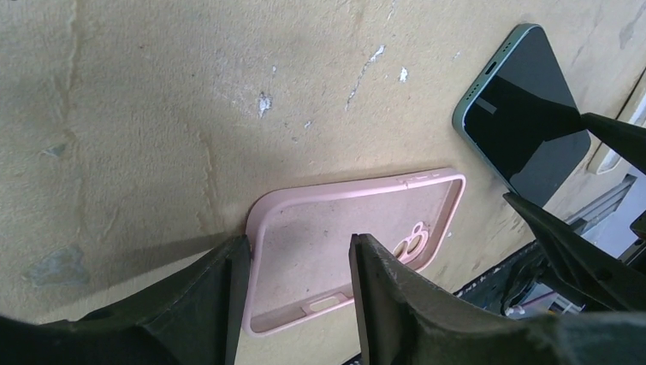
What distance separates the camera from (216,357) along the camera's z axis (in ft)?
0.33

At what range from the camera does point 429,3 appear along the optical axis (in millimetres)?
154

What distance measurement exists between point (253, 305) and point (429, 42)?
0.488 ft

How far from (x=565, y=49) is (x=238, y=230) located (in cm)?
25.0

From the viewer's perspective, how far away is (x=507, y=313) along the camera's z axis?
536 mm

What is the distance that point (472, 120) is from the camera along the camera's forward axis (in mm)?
210

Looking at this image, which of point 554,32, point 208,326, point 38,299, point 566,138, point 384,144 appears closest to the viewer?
point 208,326

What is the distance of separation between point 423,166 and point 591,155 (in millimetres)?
331

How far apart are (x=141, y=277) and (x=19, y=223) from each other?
0.04m

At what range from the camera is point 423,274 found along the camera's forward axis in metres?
0.30

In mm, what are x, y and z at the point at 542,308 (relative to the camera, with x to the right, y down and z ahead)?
(338, 194, 565)

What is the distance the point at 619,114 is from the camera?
16.16 inches

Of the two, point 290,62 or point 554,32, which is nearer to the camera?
point 290,62

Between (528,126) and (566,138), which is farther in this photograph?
(566,138)

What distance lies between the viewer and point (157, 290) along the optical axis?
89 millimetres

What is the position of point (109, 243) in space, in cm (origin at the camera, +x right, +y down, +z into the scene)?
(-7.1, 2.0, 12.1)

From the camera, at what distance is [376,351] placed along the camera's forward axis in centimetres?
10.8
